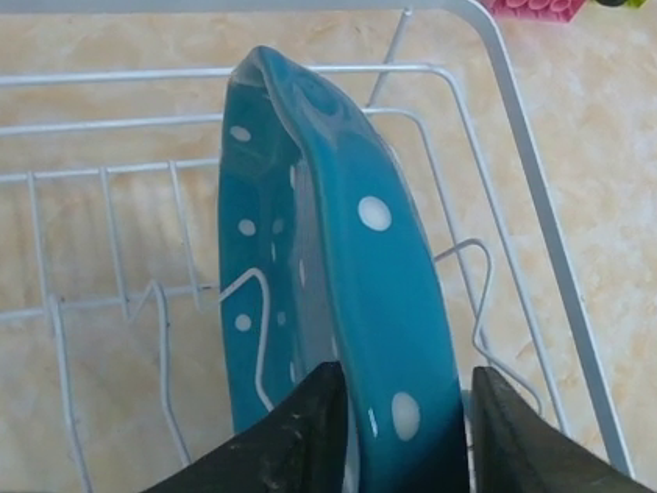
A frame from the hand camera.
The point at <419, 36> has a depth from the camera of 41.4 centimetres.
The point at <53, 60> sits 35.7 centimetres from the camera.
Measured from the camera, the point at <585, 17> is 45.4 centimetres away.
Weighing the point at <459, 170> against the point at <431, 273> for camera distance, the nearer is the point at <431, 273>.
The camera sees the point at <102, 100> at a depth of 35.4 centimetres.
